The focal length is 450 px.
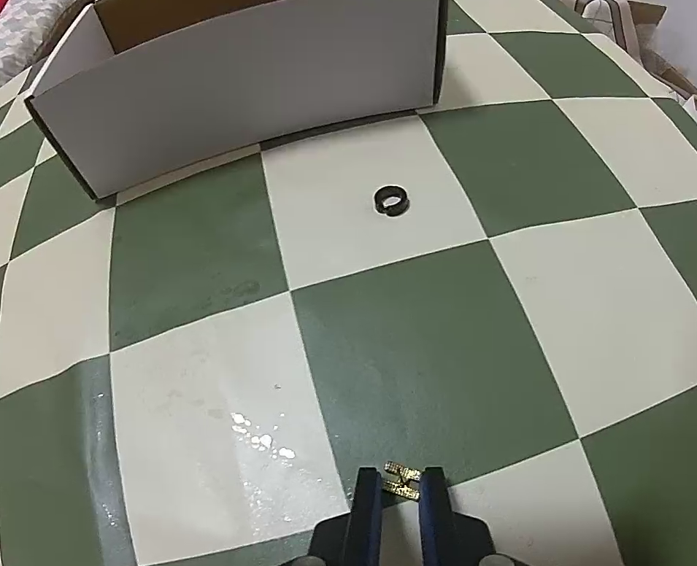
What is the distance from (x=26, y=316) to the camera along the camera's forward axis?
0.573 ft

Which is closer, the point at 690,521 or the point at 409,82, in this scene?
the point at 690,521

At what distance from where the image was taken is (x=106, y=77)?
152mm

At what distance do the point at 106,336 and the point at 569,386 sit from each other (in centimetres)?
17.5

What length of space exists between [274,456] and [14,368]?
136 mm

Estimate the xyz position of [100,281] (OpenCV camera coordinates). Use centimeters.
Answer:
(-11.0, -0.5, 17.7)

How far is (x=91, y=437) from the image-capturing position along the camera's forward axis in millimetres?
140

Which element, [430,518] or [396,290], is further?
[396,290]

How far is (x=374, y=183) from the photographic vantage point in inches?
7.31

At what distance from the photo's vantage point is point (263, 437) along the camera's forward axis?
0.443ft

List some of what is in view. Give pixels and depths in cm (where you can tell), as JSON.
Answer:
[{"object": "green-and-cream checkered table", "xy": [538, 305], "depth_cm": 14.9}, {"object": "open white cardboard box", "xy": [247, 86], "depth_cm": 17.9}, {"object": "black ring", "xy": [390, 199]}]

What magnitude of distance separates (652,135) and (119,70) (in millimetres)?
260

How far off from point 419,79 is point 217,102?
9.1 cm

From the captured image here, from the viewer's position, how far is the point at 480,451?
0.12 m

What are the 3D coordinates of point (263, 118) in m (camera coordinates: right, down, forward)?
(-0.040, -0.077, 0.196)

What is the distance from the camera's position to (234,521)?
12.2 cm

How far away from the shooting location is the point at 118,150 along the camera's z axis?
185mm

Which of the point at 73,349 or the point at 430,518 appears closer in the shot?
the point at 430,518
